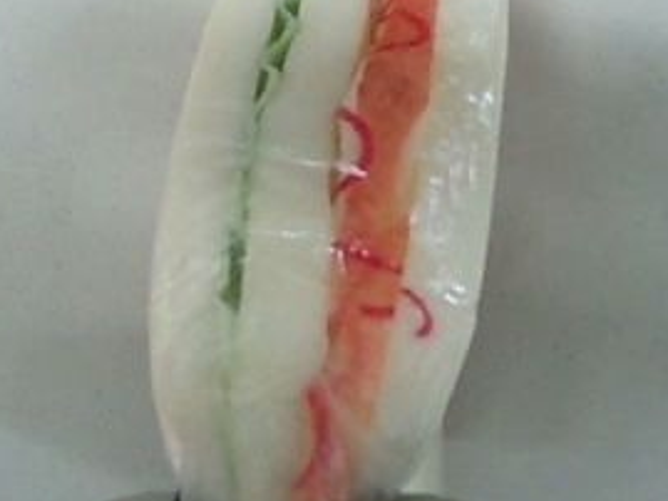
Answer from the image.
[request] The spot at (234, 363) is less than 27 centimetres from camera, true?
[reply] yes
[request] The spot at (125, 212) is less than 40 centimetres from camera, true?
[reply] yes
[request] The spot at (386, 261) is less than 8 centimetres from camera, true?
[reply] no
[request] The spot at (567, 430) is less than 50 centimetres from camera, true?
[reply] yes
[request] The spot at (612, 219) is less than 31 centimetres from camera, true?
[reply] yes
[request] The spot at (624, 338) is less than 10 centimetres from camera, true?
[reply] no
